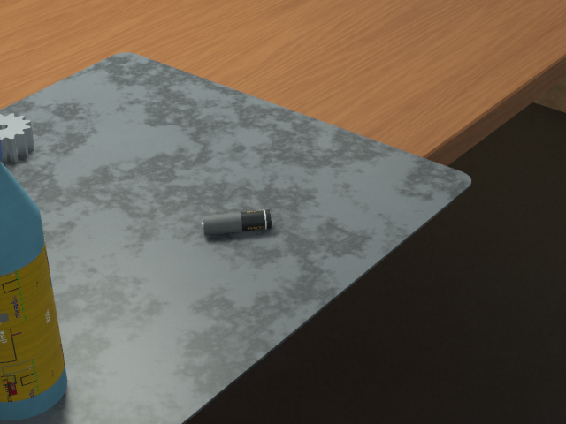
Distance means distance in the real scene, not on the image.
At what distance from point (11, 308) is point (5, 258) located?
3.4cm

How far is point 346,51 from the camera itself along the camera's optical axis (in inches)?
42.94

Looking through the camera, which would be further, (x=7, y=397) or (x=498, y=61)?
(x=498, y=61)

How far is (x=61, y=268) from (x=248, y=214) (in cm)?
14.0

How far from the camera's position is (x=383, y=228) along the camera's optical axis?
0.83m

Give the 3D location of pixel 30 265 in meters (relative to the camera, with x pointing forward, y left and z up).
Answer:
(0.622, 0.140, -0.030)

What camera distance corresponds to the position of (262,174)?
0.90 meters

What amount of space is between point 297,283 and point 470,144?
278 mm

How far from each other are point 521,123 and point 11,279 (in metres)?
1.72

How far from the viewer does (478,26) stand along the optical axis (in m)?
1.13

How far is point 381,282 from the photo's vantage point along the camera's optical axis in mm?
1785

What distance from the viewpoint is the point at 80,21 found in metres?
1.16

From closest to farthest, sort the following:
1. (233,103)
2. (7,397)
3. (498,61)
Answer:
(7,397) → (233,103) → (498,61)

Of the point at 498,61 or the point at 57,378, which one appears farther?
the point at 498,61

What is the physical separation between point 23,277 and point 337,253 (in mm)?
260

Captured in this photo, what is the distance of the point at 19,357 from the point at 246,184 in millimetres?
291

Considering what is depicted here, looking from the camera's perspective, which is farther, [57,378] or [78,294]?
[78,294]

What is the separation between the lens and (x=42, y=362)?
657 millimetres

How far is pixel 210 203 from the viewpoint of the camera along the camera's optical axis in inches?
34.01

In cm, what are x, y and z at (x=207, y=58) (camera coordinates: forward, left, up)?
(108.2, 7.3, 14.8)

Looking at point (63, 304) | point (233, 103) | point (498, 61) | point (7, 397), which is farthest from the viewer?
point (498, 61)

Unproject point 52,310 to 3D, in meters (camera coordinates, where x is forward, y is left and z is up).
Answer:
(0.655, 0.135, -0.058)

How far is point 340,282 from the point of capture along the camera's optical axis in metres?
0.78
